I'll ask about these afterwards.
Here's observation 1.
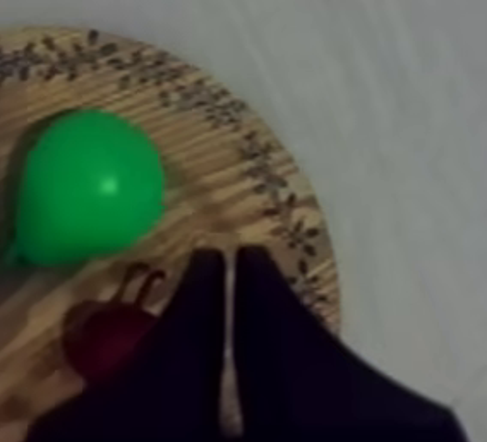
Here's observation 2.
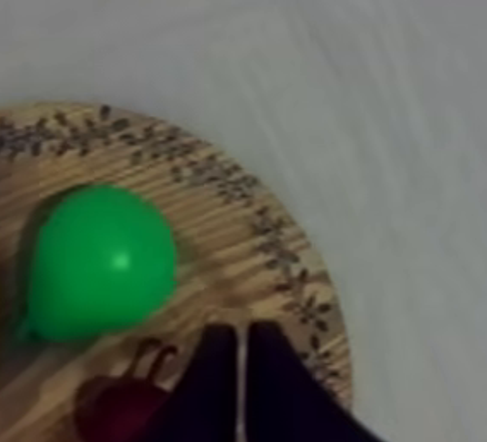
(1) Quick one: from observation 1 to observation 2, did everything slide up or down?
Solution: down
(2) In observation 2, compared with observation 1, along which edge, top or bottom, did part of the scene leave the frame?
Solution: bottom
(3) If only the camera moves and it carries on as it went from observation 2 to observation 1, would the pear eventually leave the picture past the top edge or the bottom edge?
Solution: the top edge
